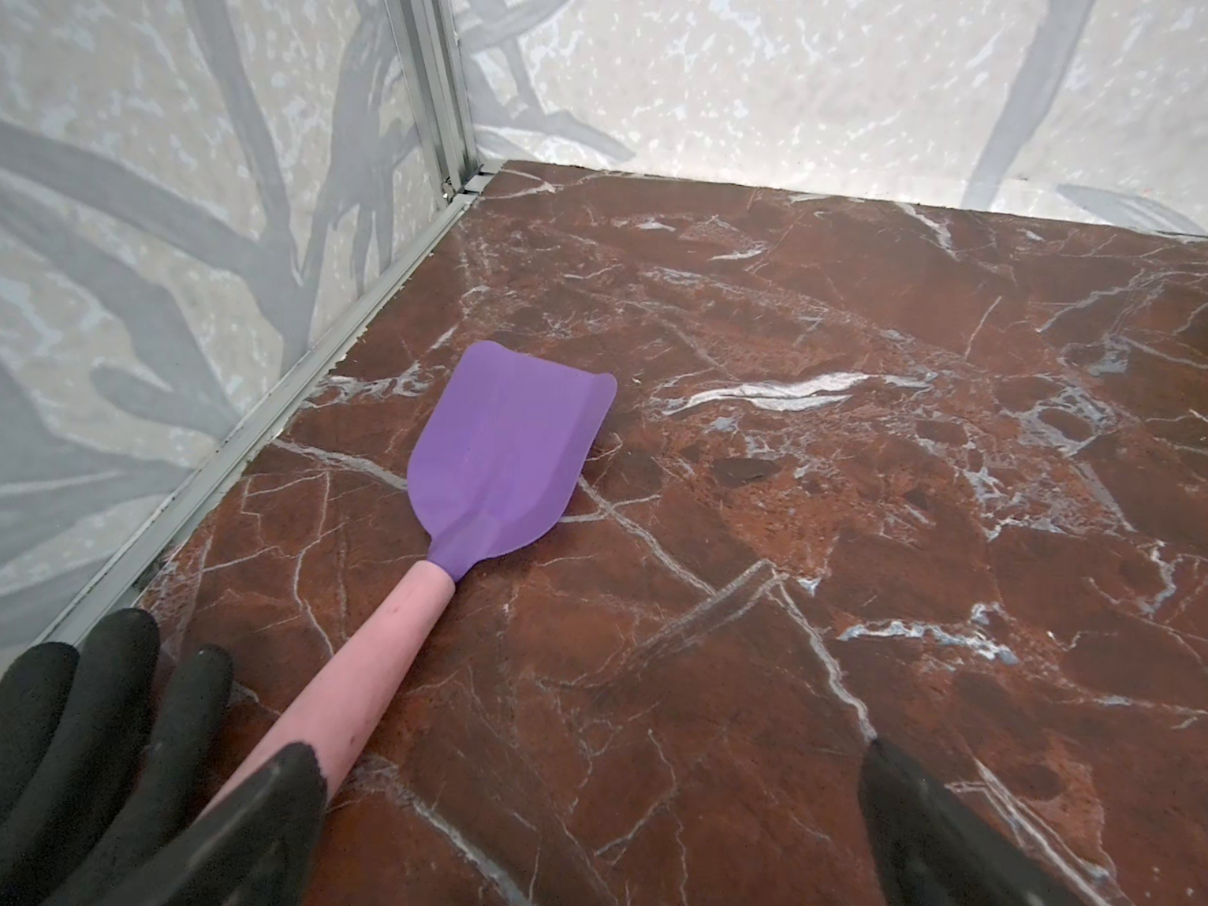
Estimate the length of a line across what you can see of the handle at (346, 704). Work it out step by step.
Real span: about 2.2 cm
Opposite edges: (314, 678), (374, 727)
Span in pixels = sqrt((374 - 314)^2 + (727 - 678)^2) = 77 px
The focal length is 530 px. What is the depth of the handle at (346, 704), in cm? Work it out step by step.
Depth = focal length * real span / span in pixels = 530 * 2.2 / 77 = 15.1 cm
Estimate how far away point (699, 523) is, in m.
0.206
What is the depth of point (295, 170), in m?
0.317
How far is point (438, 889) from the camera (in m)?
0.141
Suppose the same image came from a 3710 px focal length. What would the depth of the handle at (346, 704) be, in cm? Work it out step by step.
Depth = focal length * real span / span in pixels = 3710 * 2.2 / 77 = 106.0 cm
